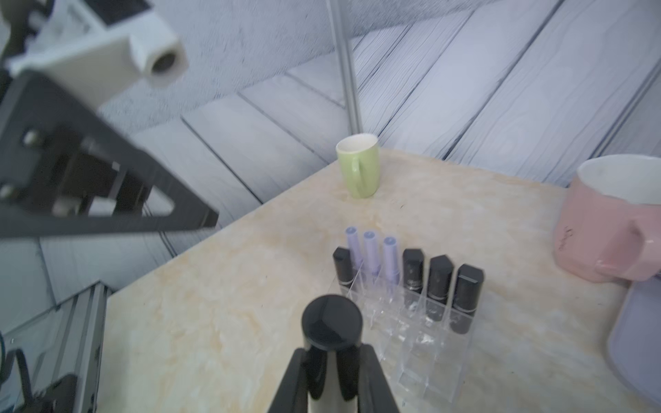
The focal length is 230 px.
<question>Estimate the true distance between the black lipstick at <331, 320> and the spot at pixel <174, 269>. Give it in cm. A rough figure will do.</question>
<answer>46 cm</answer>
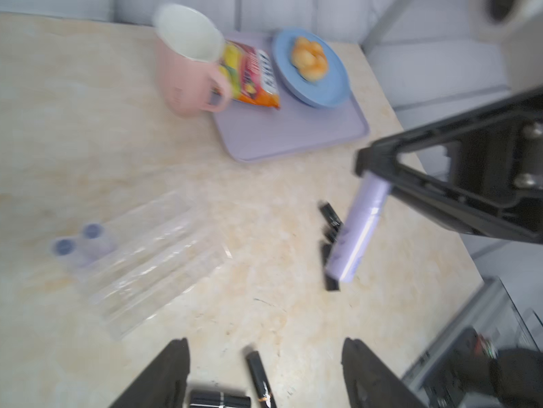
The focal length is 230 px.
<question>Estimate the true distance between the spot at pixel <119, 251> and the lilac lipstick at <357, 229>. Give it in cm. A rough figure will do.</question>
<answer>27 cm</answer>
